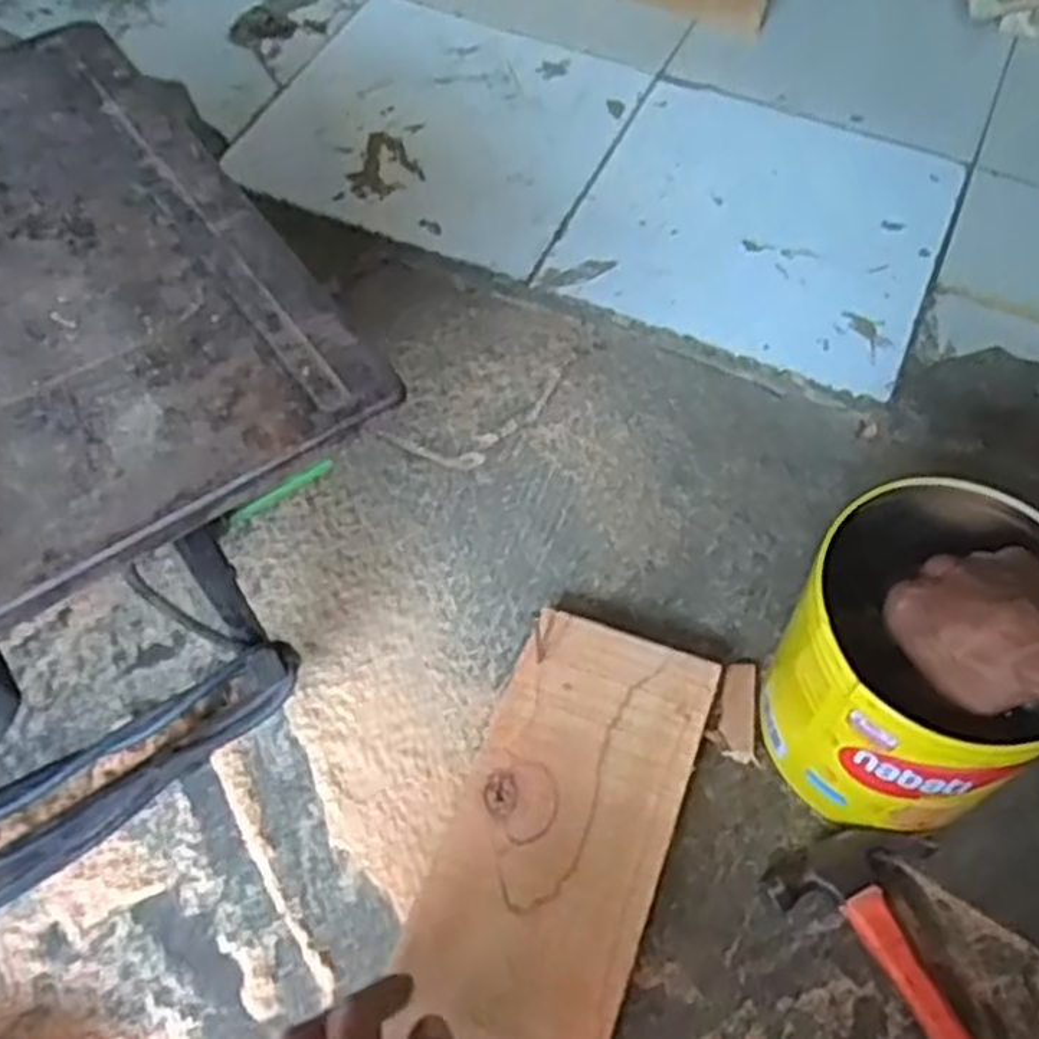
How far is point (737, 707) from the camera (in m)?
0.626
